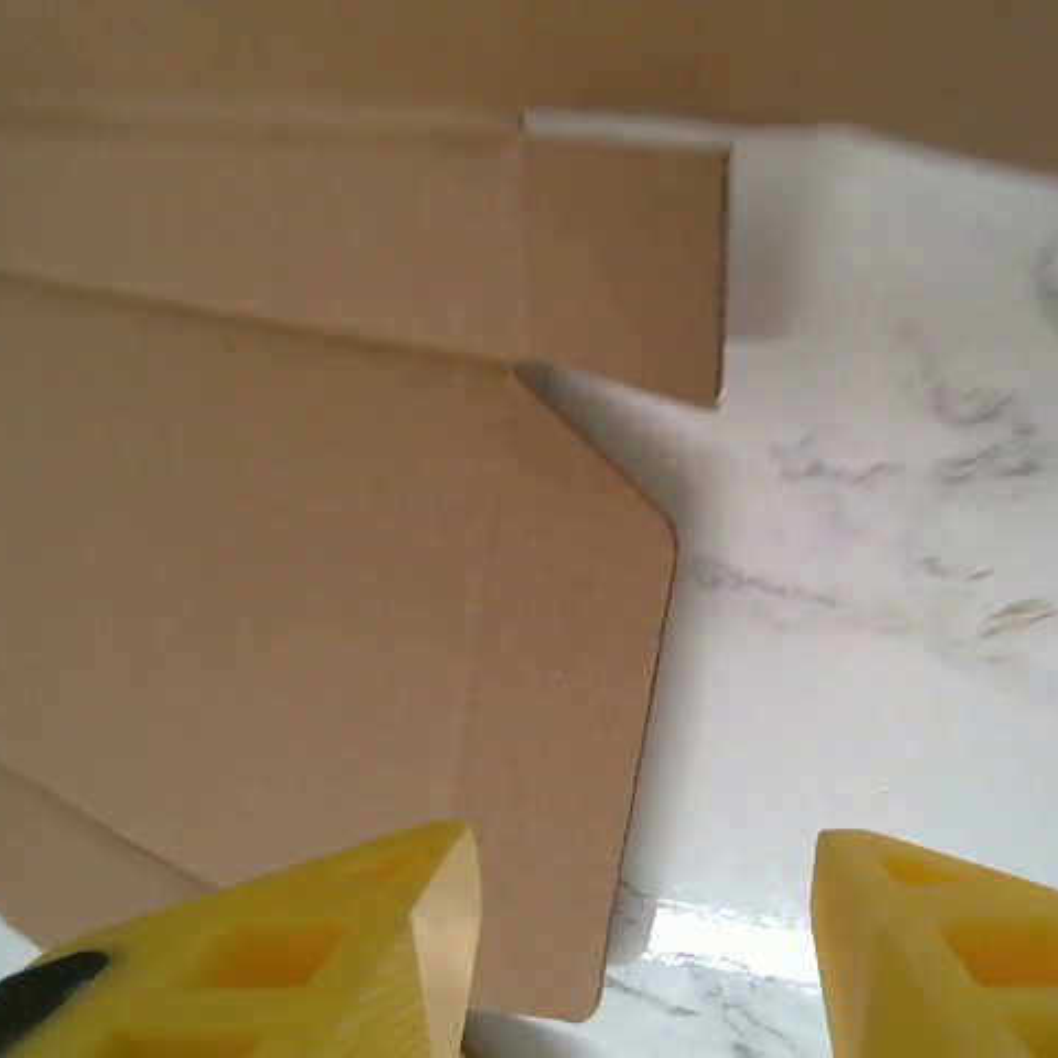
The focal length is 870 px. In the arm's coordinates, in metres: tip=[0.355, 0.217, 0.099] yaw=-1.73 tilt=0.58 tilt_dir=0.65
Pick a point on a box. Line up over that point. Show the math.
Box: at (296, 589)
Spot straight below the gripper: (835, 703)
Gap right in the picture ≈ -0.140 m
Gap up in the picture ≈ 0.017 m
Picture right, in the arm's axes = (cos(yaw), sin(yaw)) = (cos(-1.73), sin(-1.73)) = (-0.159, -0.987)
Picture up, in the arm's axes = (-sin(yaw), cos(yaw)) = (0.987, -0.159)
Move = gap right * picture right + gap up * picture up = -0.140 * (-0.159, -0.987) + 0.017 * (0.987, -0.159) = (0.039, 0.135) m
Goal = tip + move = (0.355, 0.217) + (0.039, 0.135) = (0.394, 0.352) m
Distance to move = sqrt(0.039^2 + 0.135^2) = 0.141 m
Already lined up (within 0.02 m)? 0.141 >= 0.02, so no
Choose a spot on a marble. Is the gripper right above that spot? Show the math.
Marble: at (1006, 501)
Spot straight below the gripper: (835, 703)
Gap right in the picture ≈ 0.030 m
Gap up in the picture ≈ 0.040 m
Picture right, in the arm's axes = (cos(yaw), sin(yaw)) = (cos(-1.73), sin(-1.73)) = (-0.159, -0.987)
Picture up, in the arm's axes = (-sin(yaw), cos(yaw)) = (0.987, -0.159)
Move = gap right * picture right + gap up * picture up = 0.030 * (-0.159, -0.987) + 0.040 * (0.987, -0.159) = (0.035, -0.036) m
Goal = tip + move = (0.355, 0.217) + (0.035, -0.036) = (0.390, 0.181) m
Distance to move = sqrt(0.035^2 + (-0.036)^2) = 0.050 m
Lined up (within 0.02 m)? 0.050 >= 0.02, so no
